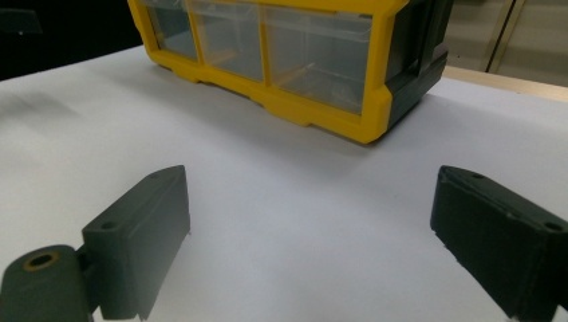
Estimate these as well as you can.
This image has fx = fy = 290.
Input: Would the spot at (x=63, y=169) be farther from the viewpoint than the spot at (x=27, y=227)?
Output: yes
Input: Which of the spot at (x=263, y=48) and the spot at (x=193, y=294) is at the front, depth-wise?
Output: the spot at (x=193, y=294)
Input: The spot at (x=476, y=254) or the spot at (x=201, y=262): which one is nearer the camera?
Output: the spot at (x=476, y=254)
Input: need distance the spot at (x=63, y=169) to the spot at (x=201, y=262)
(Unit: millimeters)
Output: 175 millimeters
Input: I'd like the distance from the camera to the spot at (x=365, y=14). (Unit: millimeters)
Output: 201 millimeters
